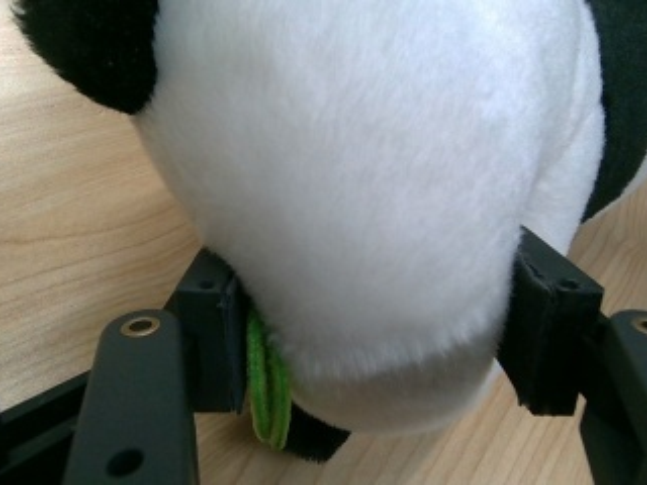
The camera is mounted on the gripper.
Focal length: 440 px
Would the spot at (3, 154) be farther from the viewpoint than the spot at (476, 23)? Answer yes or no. Yes
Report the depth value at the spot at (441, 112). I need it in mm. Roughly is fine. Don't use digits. Seventy-six millimetres
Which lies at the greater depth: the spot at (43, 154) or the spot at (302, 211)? The spot at (43, 154)
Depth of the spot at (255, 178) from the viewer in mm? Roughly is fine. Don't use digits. Seventy millimetres
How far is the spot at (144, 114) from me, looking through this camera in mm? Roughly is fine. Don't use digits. Seventy-five millimetres
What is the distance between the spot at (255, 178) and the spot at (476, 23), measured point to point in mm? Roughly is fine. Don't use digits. Forty-one millimetres
